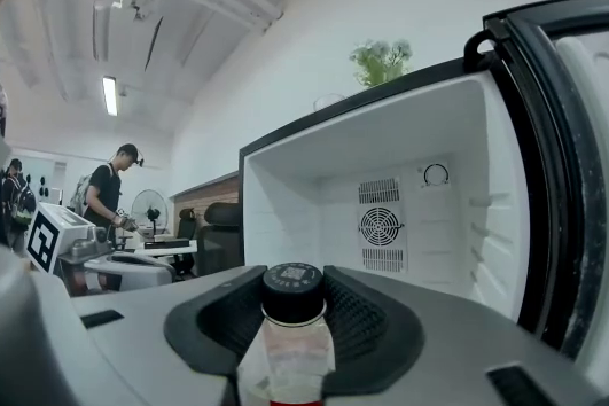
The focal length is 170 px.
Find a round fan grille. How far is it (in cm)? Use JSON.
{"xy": [380, 223], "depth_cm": 35.2}
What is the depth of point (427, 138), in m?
0.210
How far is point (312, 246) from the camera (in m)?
0.441
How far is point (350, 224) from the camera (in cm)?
40.0
